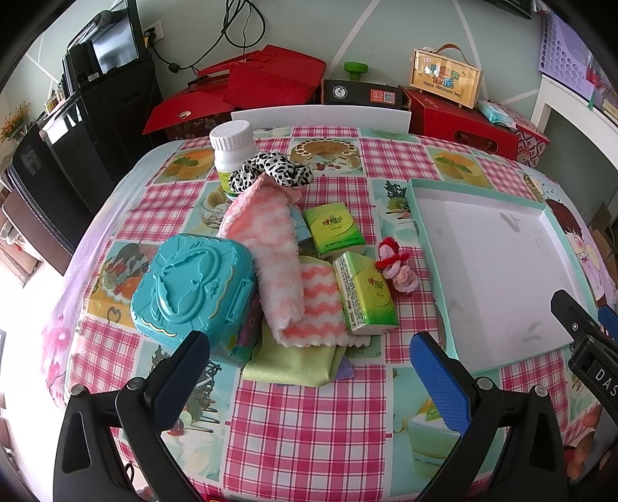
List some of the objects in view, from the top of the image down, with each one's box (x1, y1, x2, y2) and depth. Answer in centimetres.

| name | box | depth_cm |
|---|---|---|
| red gift box | [143, 45, 326, 139] | 38.1 |
| black cardboard box | [321, 80, 403, 109] | 39.5 |
| red gift box | [402, 87, 519, 160] | 42.1 |
| white plastic bottle | [210, 120, 259, 200] | 22.5 |
| spotted hair scrunchie | [229, 152, 314, 193] | 19.7 |
| green tissue pack | [303, 202, 366, 259] | 22.7 |
| teal plastic box | [131, 234, 261, 367] | 12.9 |
| pink knitted doll | [376, 237, 419, 293] | 19.1 |
| green tissue pack | [333, 251, 399, 335] | 16.3 |
| pink striped towel | [279, 256, 349, 347] | 16.6 |
| green cloth | [243, 320, 346, 387] | 15.8 |

